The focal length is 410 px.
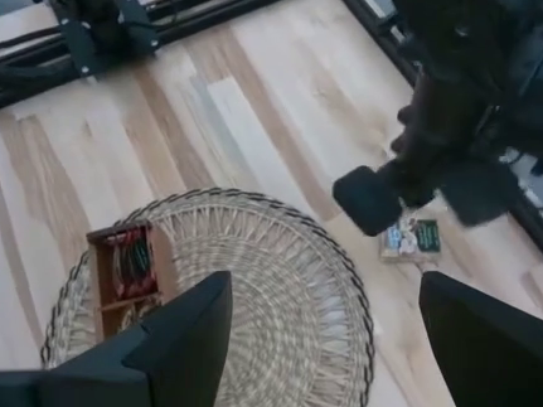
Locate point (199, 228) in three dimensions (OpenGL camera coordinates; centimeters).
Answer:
(-9.1, -3.2, -52.1)

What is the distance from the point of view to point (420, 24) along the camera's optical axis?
24.5 cm

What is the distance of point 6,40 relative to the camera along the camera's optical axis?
65.2 cm

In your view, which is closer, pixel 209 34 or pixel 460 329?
pixel 460 329

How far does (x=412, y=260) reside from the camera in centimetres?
49.8

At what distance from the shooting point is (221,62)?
63.2 centimetres

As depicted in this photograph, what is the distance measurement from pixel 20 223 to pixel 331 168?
413 mm

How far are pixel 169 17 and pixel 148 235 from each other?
394 millimetres

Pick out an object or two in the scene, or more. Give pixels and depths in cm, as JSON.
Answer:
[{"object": "single tea sachet", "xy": [410, 238], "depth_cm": 50.6}]

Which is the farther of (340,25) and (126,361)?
(340,25)

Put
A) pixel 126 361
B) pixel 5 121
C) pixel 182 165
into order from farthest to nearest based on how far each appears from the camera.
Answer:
pixel 5 121 > pixel 182 165 > pixel 126 361

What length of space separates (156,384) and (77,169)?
565 mm

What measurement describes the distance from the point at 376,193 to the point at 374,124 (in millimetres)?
244

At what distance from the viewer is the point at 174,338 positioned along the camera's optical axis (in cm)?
6.9

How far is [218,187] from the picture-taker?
0.55 meters

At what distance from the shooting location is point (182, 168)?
1.838 ft

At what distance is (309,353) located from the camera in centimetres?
45.4

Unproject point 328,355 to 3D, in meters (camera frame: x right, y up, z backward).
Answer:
(0.064, -0.172, -0.452)
